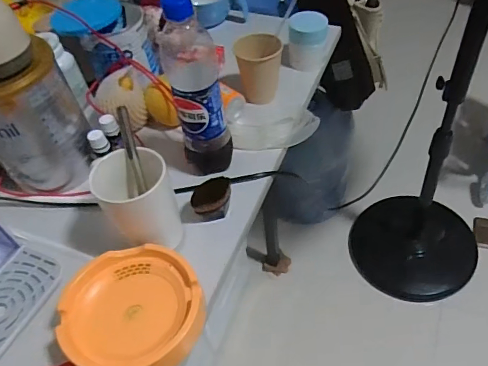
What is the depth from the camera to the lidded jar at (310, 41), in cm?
71.8
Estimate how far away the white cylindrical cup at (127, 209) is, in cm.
48.5
